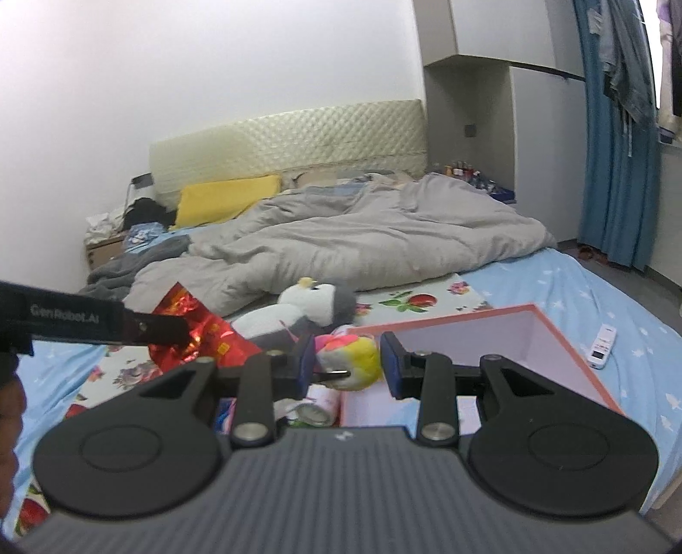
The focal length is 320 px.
- Answer this for the image: the white remote at (602, 341) closer to the camera than point (418, 39)? Write 1 for yes and 0 for no.
- 1
- Estimate the true distance between the foil bag at (218, 343) and the small rainbow plush ball at (355, 356). A rough figure will do. Answer in a sentence.
- The foil bag at (218, 343) and the small rainbow plush ball at (355, 356) sit about 4 inches from each other.
- From this vantage point, how far off is the small rainbow plush ball at (355, 356)? A rough figure will do. Answer in a sentence.
- The small rainbow plush ball at (355, 356) sits 5 inches from the camera.
- In this picture, how far from the camera is point (564, 34)? A rough figure will do. Answer in a sentence.
- From the look of it, point (564, 34) is 49 inches from the camera.
- What is the depth value of the foil bag at (218, 343)? A rough figure will do. Answer in a sentence.
- The foil bag at (218, 343) has a depth from the camera of 7 inches.
- Distance of the white remote at (602, 341) relative to point (322, 298)? A rough figure will do. Answer in a sentence.
- Measured point to point, point (322, 298) and the white remote at (602, 341) are 22 inches apart.
